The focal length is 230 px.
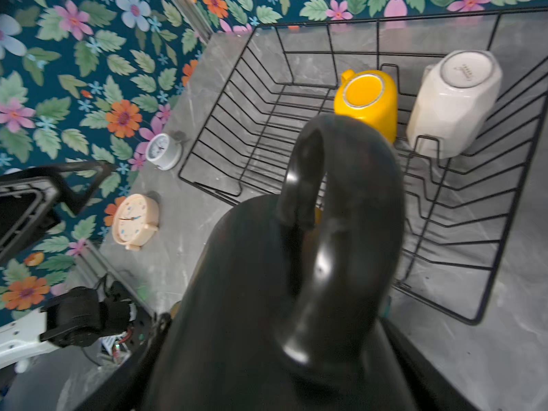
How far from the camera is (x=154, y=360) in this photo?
3.09 inches

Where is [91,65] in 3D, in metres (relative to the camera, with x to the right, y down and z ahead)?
(-0.473, -0.340, 0.585)

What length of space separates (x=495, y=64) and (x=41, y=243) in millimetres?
961

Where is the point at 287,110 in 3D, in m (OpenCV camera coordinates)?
(0.032, -0.200, 0.509)

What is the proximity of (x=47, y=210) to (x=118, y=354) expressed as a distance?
1.468 ft

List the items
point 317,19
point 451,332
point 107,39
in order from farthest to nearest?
point 107,39 > point 317,19 > point 451,332

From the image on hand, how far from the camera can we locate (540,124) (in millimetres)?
220

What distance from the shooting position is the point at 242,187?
0.502 meters

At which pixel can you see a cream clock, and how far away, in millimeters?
(136, 222), 575 millimeters

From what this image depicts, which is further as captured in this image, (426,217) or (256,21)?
(256,21)

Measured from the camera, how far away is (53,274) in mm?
663

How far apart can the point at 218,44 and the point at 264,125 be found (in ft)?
1.310

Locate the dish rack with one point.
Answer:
[379, 23]

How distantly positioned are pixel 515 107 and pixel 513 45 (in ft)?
0.349

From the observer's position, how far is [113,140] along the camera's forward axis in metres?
0.677

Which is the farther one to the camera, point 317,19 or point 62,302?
point 317,19

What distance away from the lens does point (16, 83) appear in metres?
0.498

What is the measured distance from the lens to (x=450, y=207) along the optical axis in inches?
12.94

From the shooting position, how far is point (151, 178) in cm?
65.5
